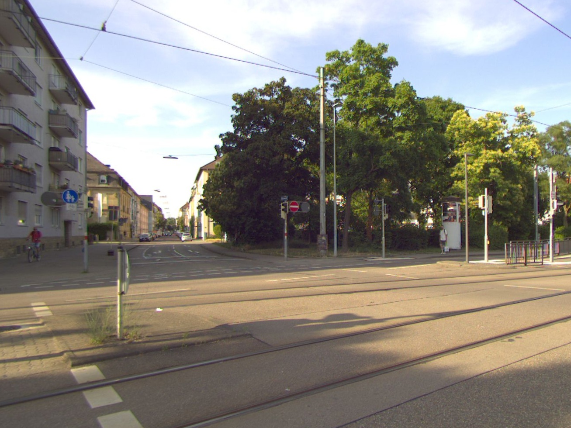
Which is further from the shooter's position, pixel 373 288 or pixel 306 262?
pixel 306 262

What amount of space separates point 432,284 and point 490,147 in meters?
28.3

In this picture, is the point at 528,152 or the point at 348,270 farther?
the point at 528,152

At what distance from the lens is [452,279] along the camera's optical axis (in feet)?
39.1

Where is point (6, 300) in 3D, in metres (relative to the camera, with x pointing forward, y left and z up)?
(9.71, 6.02, -1.81)

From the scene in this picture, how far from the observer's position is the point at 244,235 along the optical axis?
120 feet

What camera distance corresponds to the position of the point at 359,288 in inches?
406

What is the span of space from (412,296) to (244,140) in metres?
24.8

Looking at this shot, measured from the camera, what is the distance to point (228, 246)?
3826 centimetres

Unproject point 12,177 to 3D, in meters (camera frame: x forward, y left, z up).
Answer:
(24.61, 14.81, 1.86)

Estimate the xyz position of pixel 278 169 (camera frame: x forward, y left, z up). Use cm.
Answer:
(3024, 42, 298)

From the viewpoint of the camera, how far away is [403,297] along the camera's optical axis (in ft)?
28.8

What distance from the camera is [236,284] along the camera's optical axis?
37.6ft

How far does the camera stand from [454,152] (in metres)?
45.6

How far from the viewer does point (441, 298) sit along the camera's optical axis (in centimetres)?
887

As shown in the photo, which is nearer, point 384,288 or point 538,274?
point 384,288

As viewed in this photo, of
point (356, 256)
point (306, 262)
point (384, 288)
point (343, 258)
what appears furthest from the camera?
point (356, 256)

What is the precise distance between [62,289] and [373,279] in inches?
330

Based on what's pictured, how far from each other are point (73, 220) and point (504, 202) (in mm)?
41716

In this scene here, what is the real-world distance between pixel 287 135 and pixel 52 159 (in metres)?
20.0

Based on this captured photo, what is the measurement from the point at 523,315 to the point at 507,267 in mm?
9219

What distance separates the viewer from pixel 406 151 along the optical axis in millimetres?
23475

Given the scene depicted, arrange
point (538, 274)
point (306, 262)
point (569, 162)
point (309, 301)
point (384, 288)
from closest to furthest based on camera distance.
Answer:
point (309, 301)
point (384, 288)
point (538, 274)
point (306, 262)
point (569, 162)
